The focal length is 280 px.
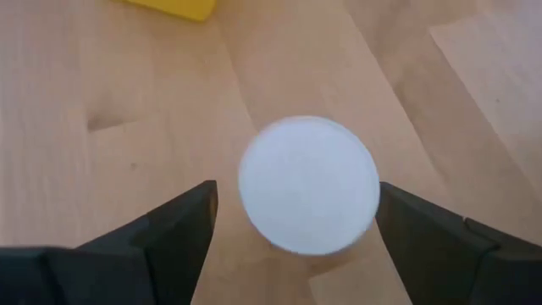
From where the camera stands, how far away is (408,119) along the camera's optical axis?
178 mm

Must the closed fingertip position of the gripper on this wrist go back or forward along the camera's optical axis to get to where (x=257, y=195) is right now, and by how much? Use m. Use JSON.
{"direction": "back", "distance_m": 0.018}

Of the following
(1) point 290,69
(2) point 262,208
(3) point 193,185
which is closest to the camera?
(2) point 262,208

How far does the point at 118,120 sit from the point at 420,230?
0.177 m

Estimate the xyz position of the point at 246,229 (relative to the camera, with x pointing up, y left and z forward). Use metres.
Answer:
(-0.041, 0.014, 0.151)

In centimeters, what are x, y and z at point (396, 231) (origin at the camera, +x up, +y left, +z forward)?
(-2.5, -4.1, 8.9)

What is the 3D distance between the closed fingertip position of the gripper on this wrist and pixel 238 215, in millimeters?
55

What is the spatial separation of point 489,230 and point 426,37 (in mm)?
185

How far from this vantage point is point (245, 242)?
0.148 metres

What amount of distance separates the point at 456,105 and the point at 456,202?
0.220 ft

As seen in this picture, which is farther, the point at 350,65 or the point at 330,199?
the point at 350,65

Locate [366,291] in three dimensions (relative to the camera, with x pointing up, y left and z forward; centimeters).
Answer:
(-7.0, -4.8, 13.9)

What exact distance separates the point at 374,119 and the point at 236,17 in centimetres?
12.9

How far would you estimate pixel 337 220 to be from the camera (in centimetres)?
8.8

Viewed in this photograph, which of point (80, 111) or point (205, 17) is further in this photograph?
point (205, 17)

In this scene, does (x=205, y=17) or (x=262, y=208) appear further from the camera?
(x=205, y=17)

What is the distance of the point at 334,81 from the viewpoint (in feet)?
0.619

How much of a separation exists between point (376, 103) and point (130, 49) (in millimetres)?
178

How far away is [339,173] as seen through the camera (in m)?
0.095

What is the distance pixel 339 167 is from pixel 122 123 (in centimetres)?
14.5

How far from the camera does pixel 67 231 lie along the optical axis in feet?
0.490

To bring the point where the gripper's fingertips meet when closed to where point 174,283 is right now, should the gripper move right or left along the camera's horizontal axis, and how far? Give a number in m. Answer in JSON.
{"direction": "left", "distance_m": 0.036}

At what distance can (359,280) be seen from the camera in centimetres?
14.1

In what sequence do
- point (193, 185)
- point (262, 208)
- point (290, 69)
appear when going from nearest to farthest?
1. point (262, 208)
2. point (193, 185)
3. point (290, 69)

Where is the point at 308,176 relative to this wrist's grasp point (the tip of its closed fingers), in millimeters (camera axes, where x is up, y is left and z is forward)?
(11, -2, -15)

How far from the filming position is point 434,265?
7.2cm

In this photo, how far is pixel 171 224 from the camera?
0.070 metres
